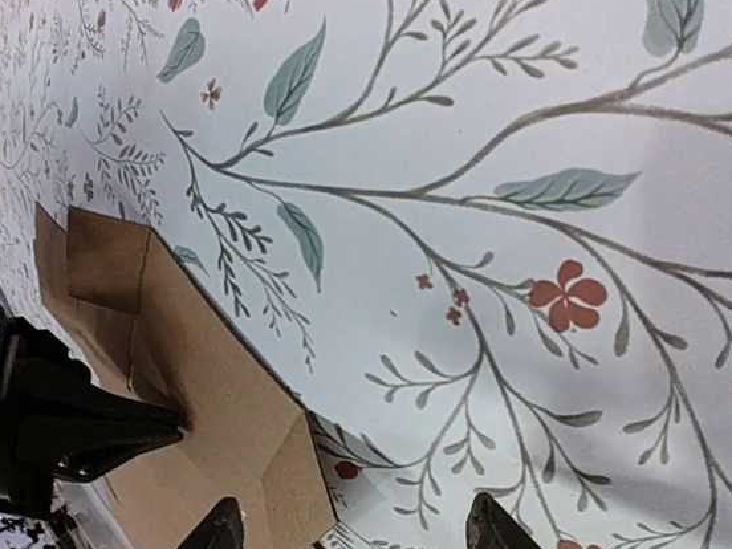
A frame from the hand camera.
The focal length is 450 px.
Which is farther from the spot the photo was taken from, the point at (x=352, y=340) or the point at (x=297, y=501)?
the point at (x=297, y=501)
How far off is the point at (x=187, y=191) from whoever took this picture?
159 millimetres
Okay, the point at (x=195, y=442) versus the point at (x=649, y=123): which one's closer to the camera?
the point at (x=649, y=123)
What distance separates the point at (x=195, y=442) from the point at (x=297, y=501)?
82 millimetres
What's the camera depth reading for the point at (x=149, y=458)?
258 millimetres
